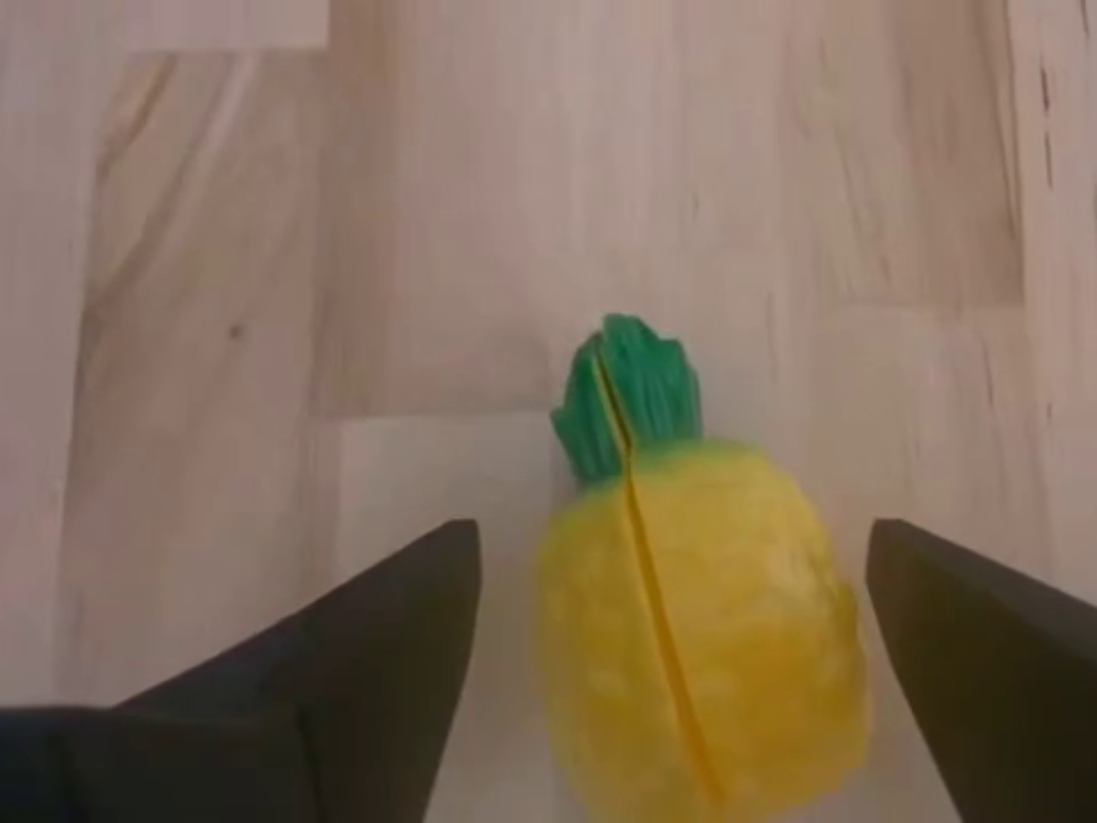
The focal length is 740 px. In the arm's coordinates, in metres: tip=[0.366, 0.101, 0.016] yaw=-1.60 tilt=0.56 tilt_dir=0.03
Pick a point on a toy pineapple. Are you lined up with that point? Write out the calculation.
Toy pineapple: at (700, 643)
Where the gripper would land: (686, 541)
Offset right in the image ~ 0.001 m
Offset up in the image ~ -0.013 m
Image right, in the arm's axes = (cos(yaw), sin(yaw)) = (cos(-1.60), sin(-1.60)) = (-0.029, -1.000)
Image up, in the arm's axes = (-sin(yaw), cos(yaw)) = (1.000, -0.029)
Move = offset right * image right + offset up * image up = 0.001 * (-0.029, -1.000) + (-0.013) * (1.000, -0.029) = (-0.013, -0.001) m
Goal = tip + move = (0.366, 0.101) + (-0.013, -0.001) = (0.353, 0.100) m
Distance to move = sqrt((-0.013)**2 + (-0.001)**2) = 0.013 m
Lined up (within 0.02 m)? 0.013 < 0.02, so yes
